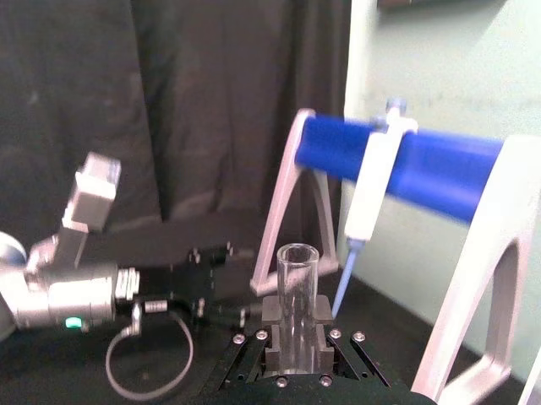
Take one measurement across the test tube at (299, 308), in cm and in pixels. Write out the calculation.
Real size ≈ 1.4 cm
Opposite edges: (281, 308), (314, 308)
Size in the image = 314 − 281 = 33 px
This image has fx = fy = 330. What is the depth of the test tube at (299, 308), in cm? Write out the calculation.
Distance from the camera = focal length × real size ÷ size in the image = 330 × 1.4 ÷ 33 = 14.0 cm
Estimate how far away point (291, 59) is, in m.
0.777
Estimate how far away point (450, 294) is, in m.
0.273
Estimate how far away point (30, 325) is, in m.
0.297
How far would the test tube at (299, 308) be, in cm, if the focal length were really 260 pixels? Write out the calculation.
Distance from the camera = focal length × real size ÷ size in the image = 260 × 1.4 ÷ 33 = 11.0 cm
